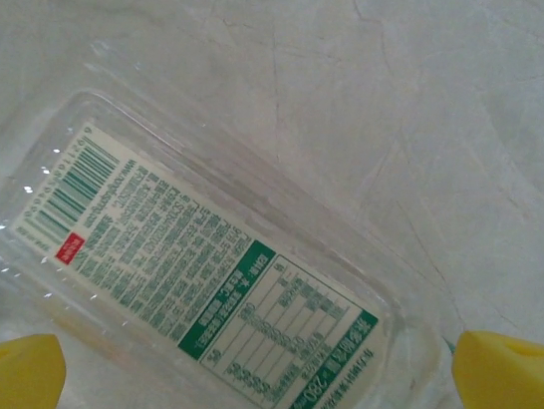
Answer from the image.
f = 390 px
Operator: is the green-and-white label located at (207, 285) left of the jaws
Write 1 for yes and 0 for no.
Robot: 1
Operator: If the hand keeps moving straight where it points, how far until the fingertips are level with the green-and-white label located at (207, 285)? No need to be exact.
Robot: 4 cm.
